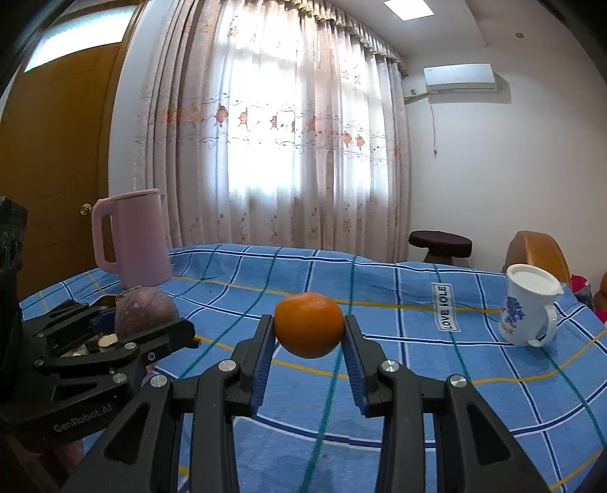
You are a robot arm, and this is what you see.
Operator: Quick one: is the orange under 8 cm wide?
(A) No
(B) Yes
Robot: B
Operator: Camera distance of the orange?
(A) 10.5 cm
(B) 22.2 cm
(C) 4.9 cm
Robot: A
